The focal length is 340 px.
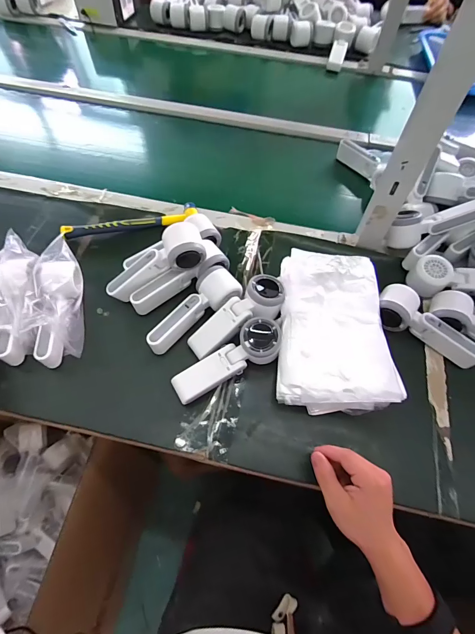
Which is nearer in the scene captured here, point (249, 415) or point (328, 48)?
point (249, 415)

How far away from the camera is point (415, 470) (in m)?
0.46

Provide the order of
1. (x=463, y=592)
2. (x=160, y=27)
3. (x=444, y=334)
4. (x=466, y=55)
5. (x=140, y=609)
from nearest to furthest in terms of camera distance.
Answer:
(x=466, y=55)
(x=444, y=334)
(x=463, y=592)
(x=140, y=609)
(x=160, y=27)

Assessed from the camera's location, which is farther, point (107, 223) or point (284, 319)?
point (107, 223)

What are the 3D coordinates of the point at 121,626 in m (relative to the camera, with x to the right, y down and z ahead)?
(-0.309, 0.827, 0.904)

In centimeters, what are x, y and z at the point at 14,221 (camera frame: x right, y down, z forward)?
(-41.4, -17.6, 62.8)

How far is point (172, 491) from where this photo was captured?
1.04 metres

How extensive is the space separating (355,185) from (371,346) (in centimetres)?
46.2

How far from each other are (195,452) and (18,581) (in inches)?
22.11

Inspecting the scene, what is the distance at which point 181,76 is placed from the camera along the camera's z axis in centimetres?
175.8

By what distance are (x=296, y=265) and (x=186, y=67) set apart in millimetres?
1721

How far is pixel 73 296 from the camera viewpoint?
0.53 m

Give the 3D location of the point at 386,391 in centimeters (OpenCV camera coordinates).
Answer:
(19.9, 10.0, 45.4)

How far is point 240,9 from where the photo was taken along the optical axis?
0.99 meters

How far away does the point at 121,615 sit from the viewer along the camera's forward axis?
2.993 feet

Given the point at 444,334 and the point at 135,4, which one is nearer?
the point at 444,334

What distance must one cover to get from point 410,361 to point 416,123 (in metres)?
0.33

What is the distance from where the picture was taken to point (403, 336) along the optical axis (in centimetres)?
53.9

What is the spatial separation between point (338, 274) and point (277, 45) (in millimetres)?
907

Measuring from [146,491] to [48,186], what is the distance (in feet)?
2.82

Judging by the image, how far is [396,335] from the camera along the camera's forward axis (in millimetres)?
535

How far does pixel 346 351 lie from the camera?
476 mm

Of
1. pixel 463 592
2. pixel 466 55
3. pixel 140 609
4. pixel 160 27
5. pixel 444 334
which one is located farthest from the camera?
pixel 160 27
